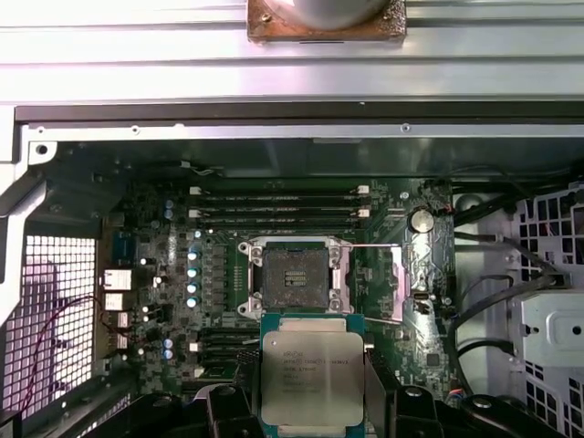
Prompt: camera to the surface at (x=454, y=17) distance pls
Tell me briefly.
Response: Roughly 35.6 cm.

Prompt: I need the depth offset of the surface at (x=328, y=153) relative to the surface at (x=258, y=362), please. Tell me briefly.
Response: The surface at (x=328, y=153) is 11.2 cm farther back.

Prompt: How far back from the lens is the surface at (x=17, y=355)? Tell me briefly.
Response: Estimated at 21.2 cm.

Prompt: how much farther is the surface at (x=275, y=205) compared to the surface at (x=213, y=144)
Tell me briefly.
Response: It's 8.8 cm deeper.

Prompt: Using depth, how far is the surface at (x=508, y=234) from the surface at (x=213, y=144)? Tell me briefly.
Response: Close to 28.4 cm.

Prompt: I'd like the distance from the camera to the surface at (x=508, y=234). Tell me briefly.
Response: Roughly 34.0 cm from the viewpoint.

